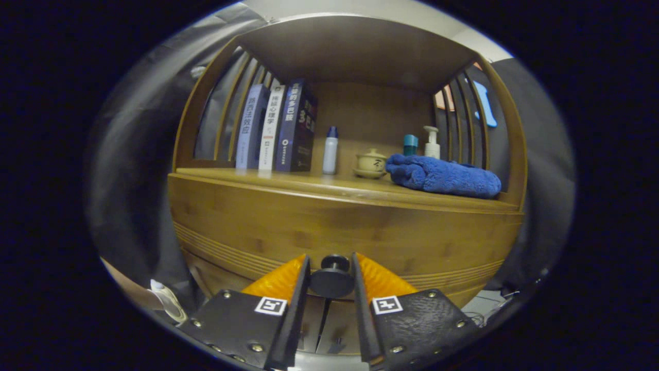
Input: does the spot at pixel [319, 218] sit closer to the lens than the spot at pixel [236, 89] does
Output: yes
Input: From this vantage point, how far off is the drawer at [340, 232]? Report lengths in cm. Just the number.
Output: 15.2
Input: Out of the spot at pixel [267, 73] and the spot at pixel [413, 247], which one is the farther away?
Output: spot at pixel [267, 73]
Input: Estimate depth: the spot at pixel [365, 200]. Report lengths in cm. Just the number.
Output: 14.8
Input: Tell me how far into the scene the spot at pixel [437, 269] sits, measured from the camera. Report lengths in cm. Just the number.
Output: 14.7
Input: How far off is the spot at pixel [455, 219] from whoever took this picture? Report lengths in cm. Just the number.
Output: 13.8
